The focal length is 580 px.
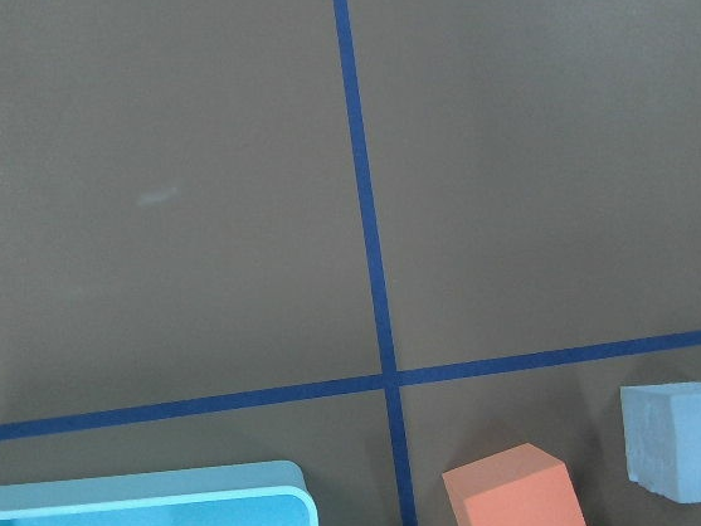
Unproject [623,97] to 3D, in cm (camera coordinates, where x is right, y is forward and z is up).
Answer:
(20.0, 42.7, 12.1)

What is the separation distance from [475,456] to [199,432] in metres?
0.183

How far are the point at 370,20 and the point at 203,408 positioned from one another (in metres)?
0.296

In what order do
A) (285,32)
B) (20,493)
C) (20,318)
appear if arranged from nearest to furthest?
(20,493) < (20,318) < (285,32)

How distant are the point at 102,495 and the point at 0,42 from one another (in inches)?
12.32

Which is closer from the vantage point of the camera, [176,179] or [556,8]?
[176,179]

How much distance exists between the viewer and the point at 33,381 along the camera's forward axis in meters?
0.380

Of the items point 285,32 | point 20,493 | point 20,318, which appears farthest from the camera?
point 285,32

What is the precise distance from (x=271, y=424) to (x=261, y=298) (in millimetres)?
83

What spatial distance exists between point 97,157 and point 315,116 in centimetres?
15.3

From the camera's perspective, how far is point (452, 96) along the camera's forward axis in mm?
419

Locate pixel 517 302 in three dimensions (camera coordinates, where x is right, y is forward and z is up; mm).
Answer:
(116, 407, -27)

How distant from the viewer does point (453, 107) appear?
41.8 cm

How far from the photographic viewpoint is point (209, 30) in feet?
1.350

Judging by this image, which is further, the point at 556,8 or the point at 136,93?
the point at 556,8

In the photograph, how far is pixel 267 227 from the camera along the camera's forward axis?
40.0cm

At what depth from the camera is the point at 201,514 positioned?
377 mm

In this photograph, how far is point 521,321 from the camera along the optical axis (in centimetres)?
40.6

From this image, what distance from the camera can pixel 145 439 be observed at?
0.381 m

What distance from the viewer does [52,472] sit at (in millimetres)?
376

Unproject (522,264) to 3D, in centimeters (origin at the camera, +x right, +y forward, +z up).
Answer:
(12.0, 41.0, -0.1)

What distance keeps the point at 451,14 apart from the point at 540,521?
1.121ft
